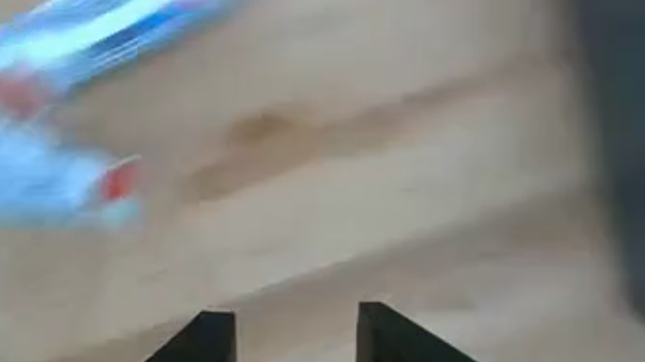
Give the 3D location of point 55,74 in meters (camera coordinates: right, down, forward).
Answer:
(-0.089, -0.036, 0.200)

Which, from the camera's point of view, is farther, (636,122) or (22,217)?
(636,122)

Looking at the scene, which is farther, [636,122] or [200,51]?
[636,122]

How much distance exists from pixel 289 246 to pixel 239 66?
0.065m

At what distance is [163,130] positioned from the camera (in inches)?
8.24

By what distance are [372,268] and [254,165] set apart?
0.186ft

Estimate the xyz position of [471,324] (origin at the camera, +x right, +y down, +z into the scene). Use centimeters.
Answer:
(5.4, 5.4, 24.0)

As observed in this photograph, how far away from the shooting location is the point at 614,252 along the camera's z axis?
24.2 cm

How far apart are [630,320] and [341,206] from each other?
4.68 inches

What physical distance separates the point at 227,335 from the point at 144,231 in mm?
135

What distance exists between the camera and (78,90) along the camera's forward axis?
0.665 feet

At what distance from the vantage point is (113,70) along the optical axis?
0.203 meters

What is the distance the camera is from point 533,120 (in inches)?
8.93

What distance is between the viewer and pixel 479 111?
0.733 feet

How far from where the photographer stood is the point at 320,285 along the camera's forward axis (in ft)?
0.748

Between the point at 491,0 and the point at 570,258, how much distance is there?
9.7 cm

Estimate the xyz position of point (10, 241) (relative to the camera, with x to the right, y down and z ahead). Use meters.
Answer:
(-0.111, 0.021, 0.209)

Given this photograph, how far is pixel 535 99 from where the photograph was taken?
22.6 centimetres

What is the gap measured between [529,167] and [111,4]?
15.2 cm

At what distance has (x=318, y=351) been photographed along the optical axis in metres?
0.233

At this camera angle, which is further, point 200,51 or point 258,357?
point 258,357
